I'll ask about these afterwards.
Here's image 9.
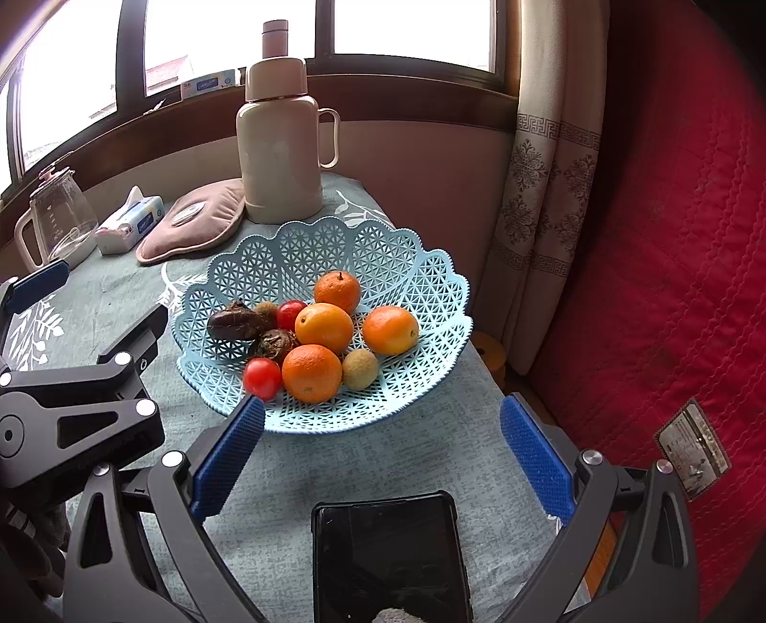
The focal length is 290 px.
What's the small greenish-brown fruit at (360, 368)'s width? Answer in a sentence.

That'd be about 2.4 centimetres.

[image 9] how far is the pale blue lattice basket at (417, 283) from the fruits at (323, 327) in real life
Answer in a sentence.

It's about 9.6 centimetres.

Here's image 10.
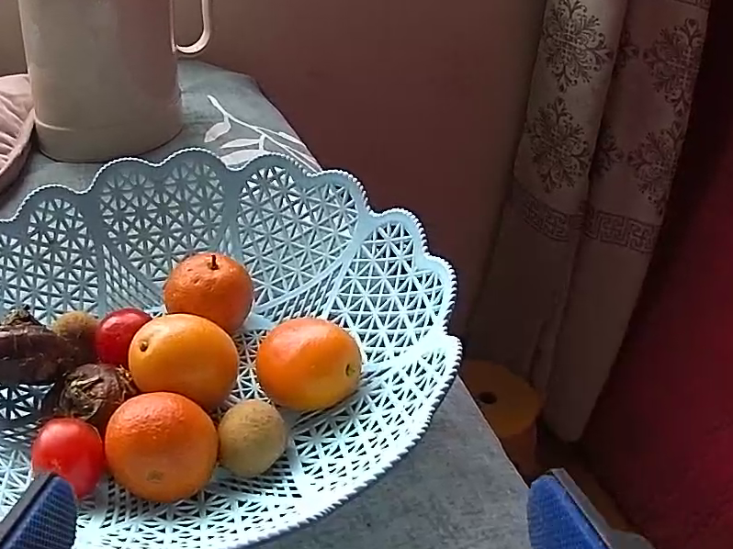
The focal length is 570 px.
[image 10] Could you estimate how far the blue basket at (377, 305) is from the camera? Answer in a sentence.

It's 24.4 centimetres away.

